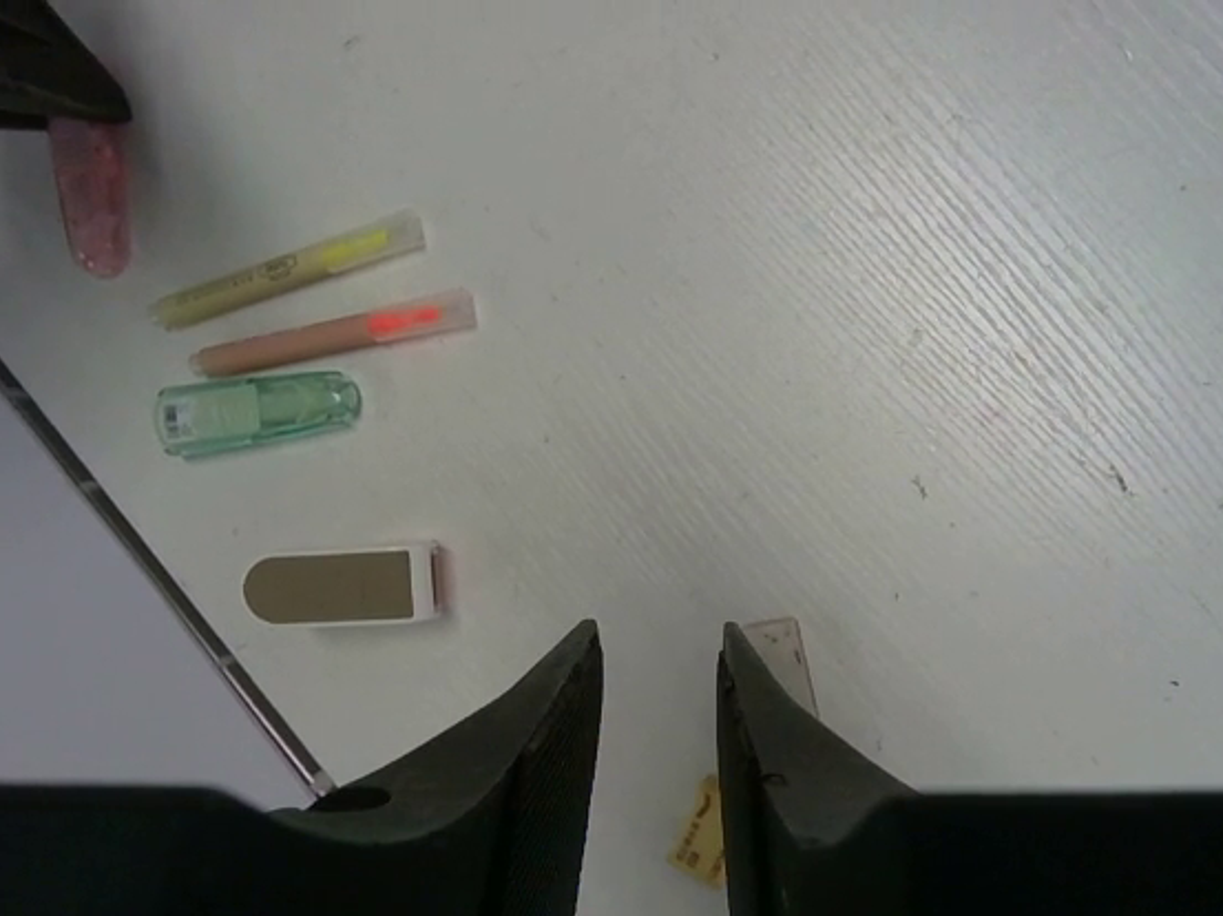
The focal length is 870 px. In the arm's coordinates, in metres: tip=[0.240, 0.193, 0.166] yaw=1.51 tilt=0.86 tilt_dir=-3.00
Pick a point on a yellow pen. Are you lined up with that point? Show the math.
Yellow pen: at (396, 233)
Spot straight below the gripper: (775, 570)
Error right in the image: about -0.139 m
Error up in the image: about 0.120 m
Image right, in the arm's axes = (cos(yaw), sin(yaw)) = (cos(1.51), sin(1.51)) = (0.061, 0.998)
Image up, in the arm's axes = (-sin(yaw), cos(yaw)) = (-0.998, 0.061)
Move = error right * image right + error up * image up = -0.139 * (0.061, 0.998) + 0.120 * (-0.998, 0.061) = (-0.128, -0.131) m
Goal = tip + move = (0.240, 0.193) + (-0.128, -0.131) = (0.112, 0.062) m
Length of the move = sqrt((-0.128)^2 + (-0.131)^2) = 0.183 m
Lined up (within 0.02 m)? 0.183 >= 0.02, so no
